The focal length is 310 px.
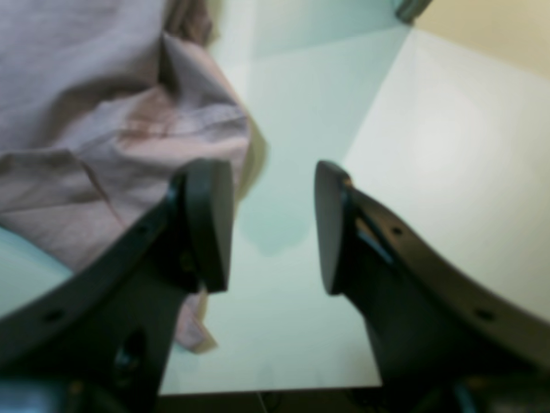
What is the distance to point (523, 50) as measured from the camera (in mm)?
390

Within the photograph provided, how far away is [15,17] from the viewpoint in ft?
0.78

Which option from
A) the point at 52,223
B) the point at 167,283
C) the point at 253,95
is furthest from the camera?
the point at 253,95

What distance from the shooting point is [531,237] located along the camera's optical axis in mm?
323

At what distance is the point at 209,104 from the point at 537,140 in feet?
1.21

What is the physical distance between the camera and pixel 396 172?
296 millimetres

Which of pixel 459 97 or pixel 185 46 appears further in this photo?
pixel 459 97

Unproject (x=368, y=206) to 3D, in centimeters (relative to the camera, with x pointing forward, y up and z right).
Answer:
(8.6, 0.0, 2.5)

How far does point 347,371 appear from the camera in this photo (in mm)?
242

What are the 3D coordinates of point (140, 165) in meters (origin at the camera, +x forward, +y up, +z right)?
(0.227, 0.030, -0.098)

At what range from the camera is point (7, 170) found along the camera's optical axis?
0.684 ft

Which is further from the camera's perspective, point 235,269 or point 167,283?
point 235,269

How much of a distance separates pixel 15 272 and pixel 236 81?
21.7cm

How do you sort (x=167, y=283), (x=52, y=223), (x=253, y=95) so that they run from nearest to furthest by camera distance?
1. (x=167, y=283)
2. (x=52, y=223)
3. (x=253, y=95)

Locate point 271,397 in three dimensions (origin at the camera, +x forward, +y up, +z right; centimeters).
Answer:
(22.2, -13.5, -0.2)

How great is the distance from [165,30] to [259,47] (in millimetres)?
82

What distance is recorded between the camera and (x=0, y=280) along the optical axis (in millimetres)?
199

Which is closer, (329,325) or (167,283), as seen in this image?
(167,283)

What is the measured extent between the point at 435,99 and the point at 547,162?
15.5cm

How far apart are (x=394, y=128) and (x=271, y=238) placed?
0.547 ft

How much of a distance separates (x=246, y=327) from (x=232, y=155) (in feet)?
0.43

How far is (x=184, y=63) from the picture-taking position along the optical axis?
0.25 m

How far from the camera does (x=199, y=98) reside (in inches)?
10.00
